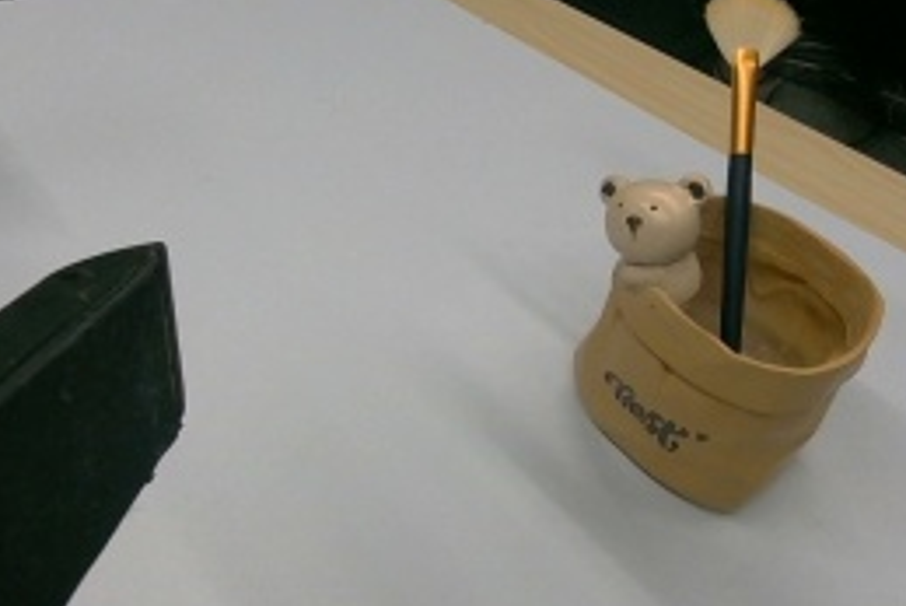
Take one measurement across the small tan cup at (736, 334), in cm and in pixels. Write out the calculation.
Physical size: about 9.4 cm
Edge pixels: (630, 453), (821, 239)
Size in pixels = sqrt((821 - 630)^2 + (453 - 239)^2) = 287 px
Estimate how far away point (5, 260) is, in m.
0.323
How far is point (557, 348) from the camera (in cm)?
30.5
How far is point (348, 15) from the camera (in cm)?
51.5
